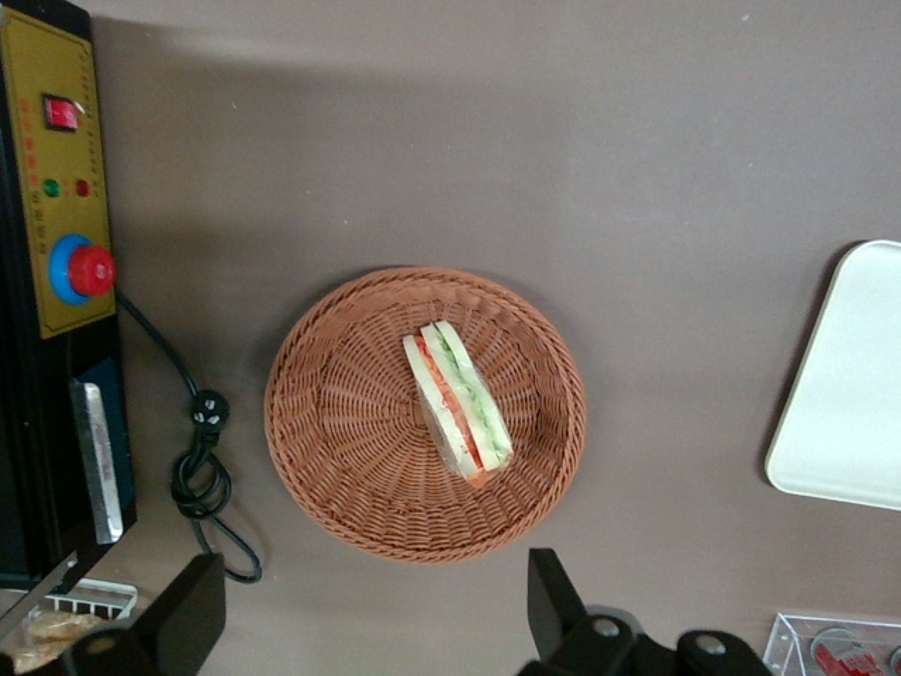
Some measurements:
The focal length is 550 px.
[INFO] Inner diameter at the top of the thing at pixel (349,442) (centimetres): 27
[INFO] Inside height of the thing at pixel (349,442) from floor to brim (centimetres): 4
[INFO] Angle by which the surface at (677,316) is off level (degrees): 0
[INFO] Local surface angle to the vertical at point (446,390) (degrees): 41
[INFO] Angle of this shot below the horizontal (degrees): 76
